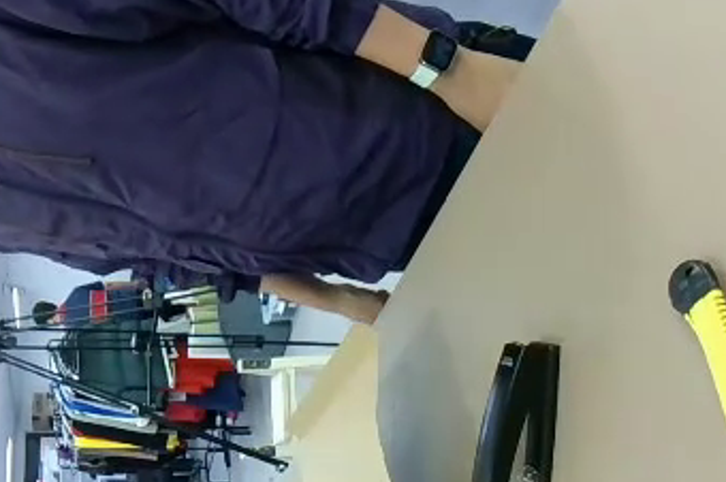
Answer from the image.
Operator: Would you mind estimating how wide the stapler at pixel [519, 419] is?
Robot: 54 mm.
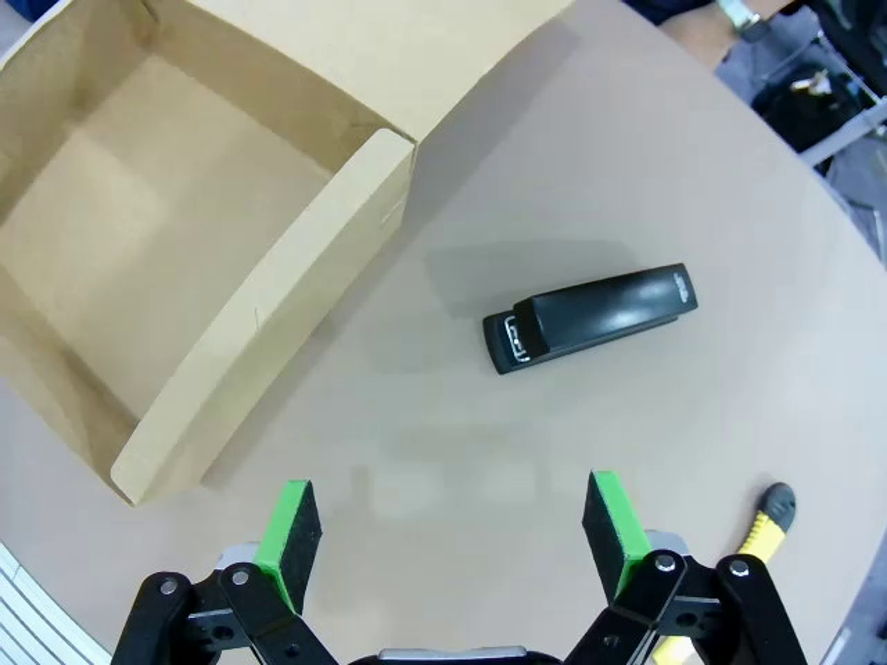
Operator: Would you mind estimating how wide the black stapler at pixel [591, 319] is?
Robot: 30 mm.
